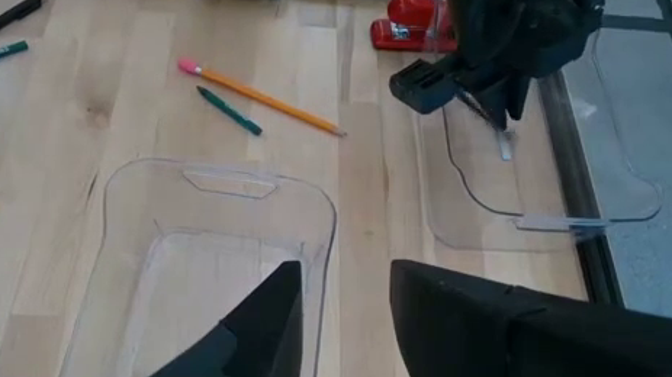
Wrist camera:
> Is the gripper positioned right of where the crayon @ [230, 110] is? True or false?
true
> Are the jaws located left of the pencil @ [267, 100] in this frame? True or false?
false
